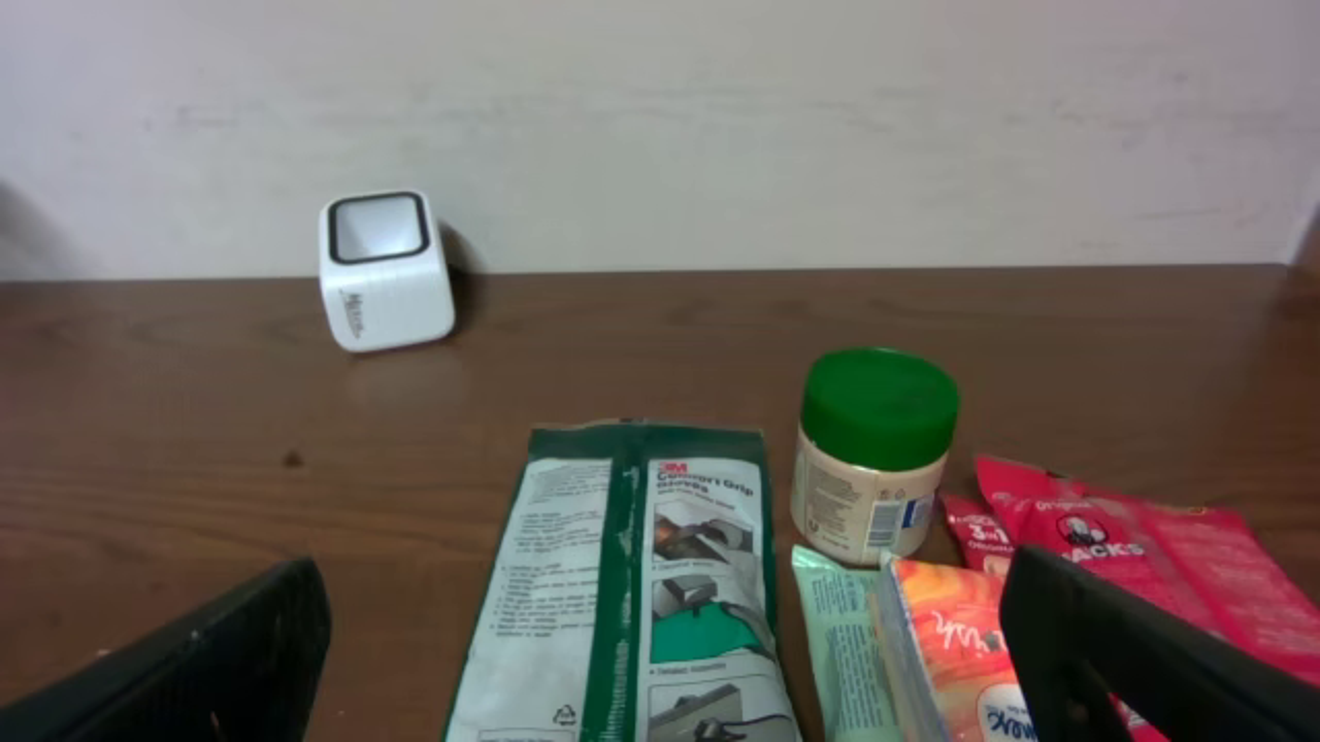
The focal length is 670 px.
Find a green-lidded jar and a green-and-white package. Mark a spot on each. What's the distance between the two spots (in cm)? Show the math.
Green-lidded jar: pixel (877, 421), depth ≈ 27.6 cm
Green-and-white package: pixel (621, 652), depth ≈ 26.0 cm
Difference across the image ≈ 13.7 cm
Depth difference = 27.6 − 26.0 = 1.6 cm
Straight-line distance = √(difference across the image² + depth difference²) = √(13.7² + 1.6²) = 13.8 cm
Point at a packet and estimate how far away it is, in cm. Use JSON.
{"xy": [978, 532], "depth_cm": 31.6}
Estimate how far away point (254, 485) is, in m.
0.376
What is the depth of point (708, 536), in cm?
30.9
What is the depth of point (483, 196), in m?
0.590
